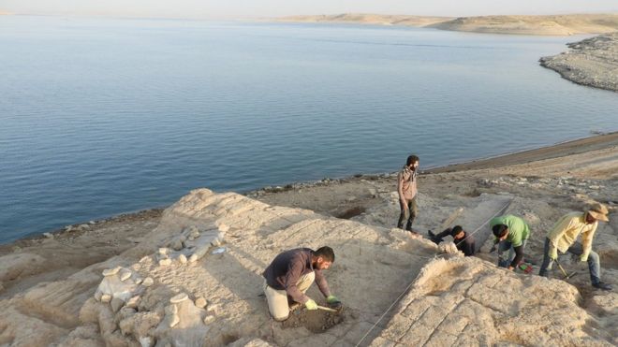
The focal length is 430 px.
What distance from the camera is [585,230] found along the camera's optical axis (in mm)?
8055

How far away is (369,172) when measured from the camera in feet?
82.1

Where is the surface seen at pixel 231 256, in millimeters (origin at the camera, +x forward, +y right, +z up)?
(9133, -1642, -1771)

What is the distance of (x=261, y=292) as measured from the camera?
310 inches

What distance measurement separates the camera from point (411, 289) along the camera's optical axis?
7.26 metres

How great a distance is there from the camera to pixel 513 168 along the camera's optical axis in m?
22.4

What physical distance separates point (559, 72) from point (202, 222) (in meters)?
58.8

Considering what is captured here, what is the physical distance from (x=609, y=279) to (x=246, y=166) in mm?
19086

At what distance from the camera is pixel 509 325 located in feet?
21.5

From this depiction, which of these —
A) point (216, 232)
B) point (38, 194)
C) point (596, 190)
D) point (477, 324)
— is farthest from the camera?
point (38, 194)

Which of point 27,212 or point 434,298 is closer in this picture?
point 434,298

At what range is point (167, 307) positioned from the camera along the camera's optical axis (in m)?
7.49

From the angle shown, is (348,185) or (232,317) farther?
(348,185)

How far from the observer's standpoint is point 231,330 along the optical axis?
702 centimetres

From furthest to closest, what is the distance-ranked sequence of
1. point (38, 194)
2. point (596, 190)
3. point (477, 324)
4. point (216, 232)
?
point (38, 194) > point (596, 190) > point (216, 232) > point (477, 324)

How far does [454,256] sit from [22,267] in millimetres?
12023

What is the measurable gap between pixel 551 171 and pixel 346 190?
10157 mm

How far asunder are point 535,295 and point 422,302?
1.98 meters

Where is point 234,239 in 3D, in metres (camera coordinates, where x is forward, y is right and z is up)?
(9.85, -1.71, -1.52)

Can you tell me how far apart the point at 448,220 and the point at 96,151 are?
2139cm

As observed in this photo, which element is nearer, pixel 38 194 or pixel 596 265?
pixel 596 265

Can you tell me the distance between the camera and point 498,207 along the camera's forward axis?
14.3 metres

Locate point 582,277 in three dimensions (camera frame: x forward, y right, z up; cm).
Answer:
(898, 573, -217)
